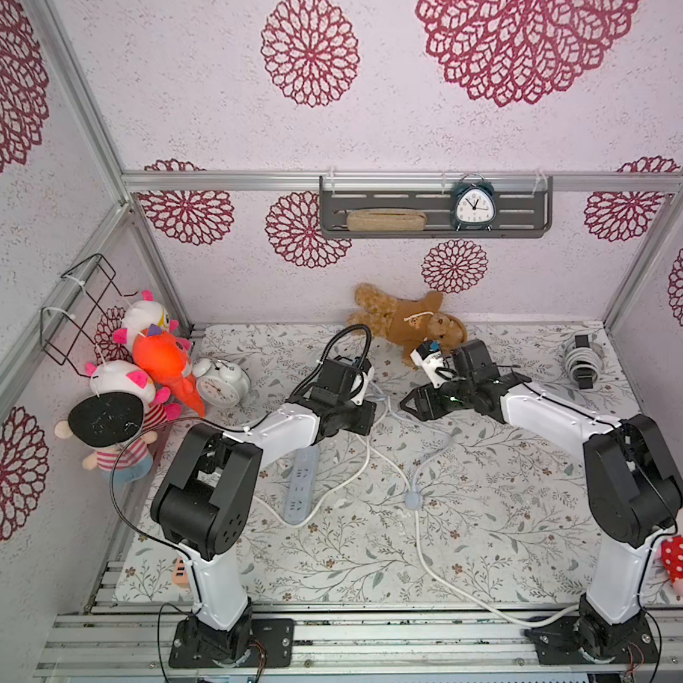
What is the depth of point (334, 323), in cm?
125.1
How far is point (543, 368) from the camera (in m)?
1.148
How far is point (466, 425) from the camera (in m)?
1.039
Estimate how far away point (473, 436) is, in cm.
102.2
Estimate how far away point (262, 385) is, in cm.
111.0
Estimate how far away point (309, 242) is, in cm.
108.8
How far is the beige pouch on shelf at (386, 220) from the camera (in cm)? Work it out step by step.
Real size: about 16.1 cm
Edges: (347, 220), (426, 220)
Apparent size = 426 - 347 = 79 px
Focal length: about 450 px
Distance = focal length * real size / apparent size = 450 * 16.1 / 79 = 91.7 cm
